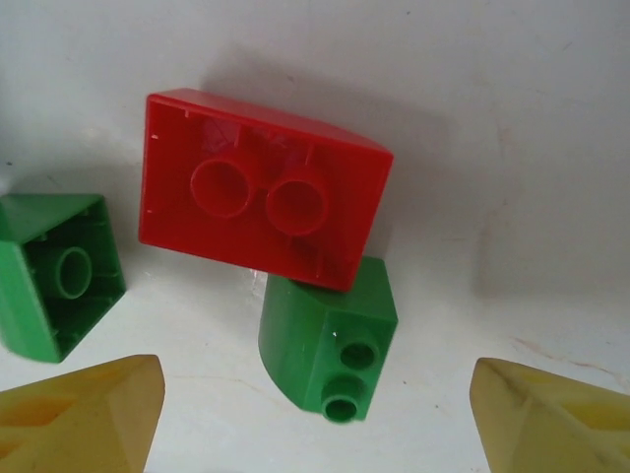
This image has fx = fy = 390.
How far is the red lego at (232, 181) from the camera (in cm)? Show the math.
Actual size ≈ 4.7 cm
Edges: (145, 160), (373, 216)
Apparent size = √((373 − 145)² + (216 − 160)²) = 235 px
Distance = focal length × actual size / apparent size = 390 × 4.7 / 235 = 7.8 cm
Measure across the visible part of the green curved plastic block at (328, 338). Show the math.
Actual size ≈ 3.2 cm
Edges: (319, 288), (344, 420)
Apparent size = √((344 − 319)² + (420 − 288)²) = 134 px
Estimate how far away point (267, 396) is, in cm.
13.2
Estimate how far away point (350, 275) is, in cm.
8.4
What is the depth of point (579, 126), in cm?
9.1
